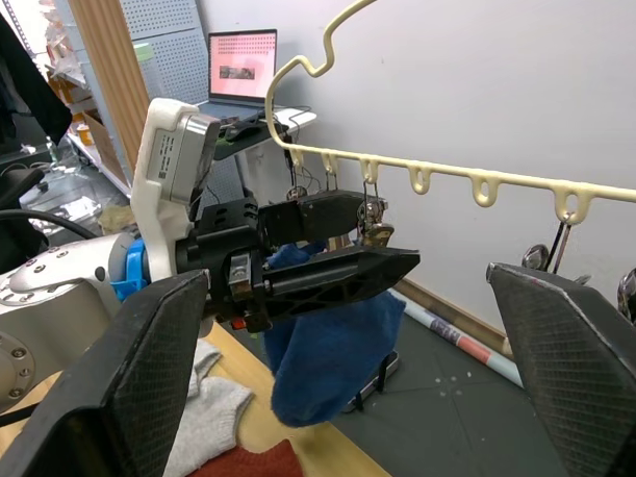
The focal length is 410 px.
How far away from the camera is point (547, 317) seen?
0.082 meters

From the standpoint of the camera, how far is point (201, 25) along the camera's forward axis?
1600 millimetres

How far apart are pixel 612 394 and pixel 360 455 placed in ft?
1.054

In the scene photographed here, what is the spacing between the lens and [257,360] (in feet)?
1.420

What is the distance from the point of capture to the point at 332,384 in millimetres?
319

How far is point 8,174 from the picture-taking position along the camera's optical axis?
1071 mm

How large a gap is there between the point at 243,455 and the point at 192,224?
9.42 inches

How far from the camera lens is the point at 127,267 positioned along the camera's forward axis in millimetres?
204

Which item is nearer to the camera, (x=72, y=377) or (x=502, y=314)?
(x=72, y=377)

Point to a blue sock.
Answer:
(330, 347)

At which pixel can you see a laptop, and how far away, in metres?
(243, 70), 1.355 metres

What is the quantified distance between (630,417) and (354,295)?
0.441ft

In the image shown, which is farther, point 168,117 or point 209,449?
point 209,449

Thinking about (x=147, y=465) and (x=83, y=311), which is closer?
(x=147, y=465)

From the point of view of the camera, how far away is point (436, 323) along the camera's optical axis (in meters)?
1.251

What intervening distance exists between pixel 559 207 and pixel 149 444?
165mm

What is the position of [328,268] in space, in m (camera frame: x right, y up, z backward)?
(0.005, -0.014, -0.190)

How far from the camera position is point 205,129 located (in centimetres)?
18.0

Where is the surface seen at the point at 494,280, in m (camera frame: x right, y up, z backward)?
(0.047, -0.011, -0.108)
